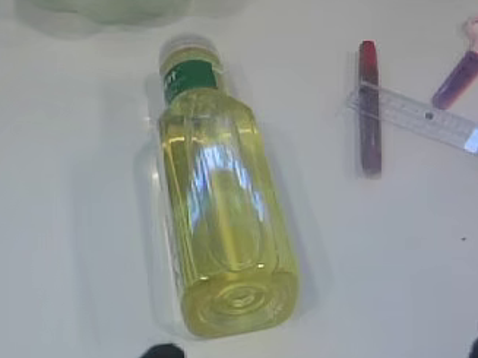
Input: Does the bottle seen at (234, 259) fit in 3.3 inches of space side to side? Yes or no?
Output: Yes.
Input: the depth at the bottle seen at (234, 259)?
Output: 14.2 inches.
